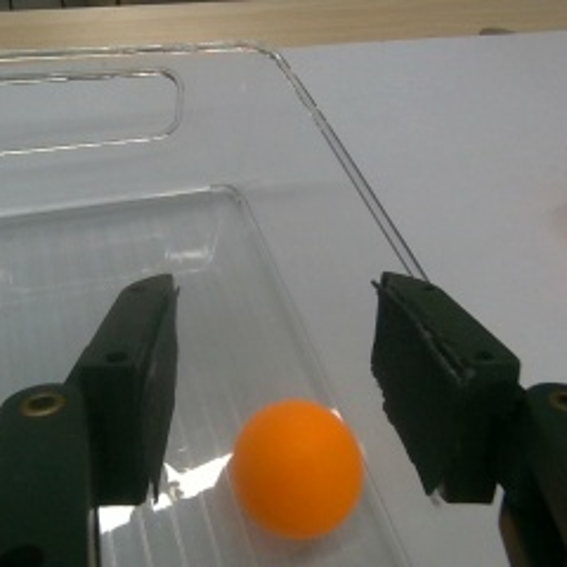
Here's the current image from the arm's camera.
How wide is the orange ball at <298, 457>, for grasping purposes, in cm? A rough figure will do. -> ~4 centimeters
What distance is the orange ball at <298, 457> from the camera at, in cm? A rough figure will do. -> ~15 centimeters
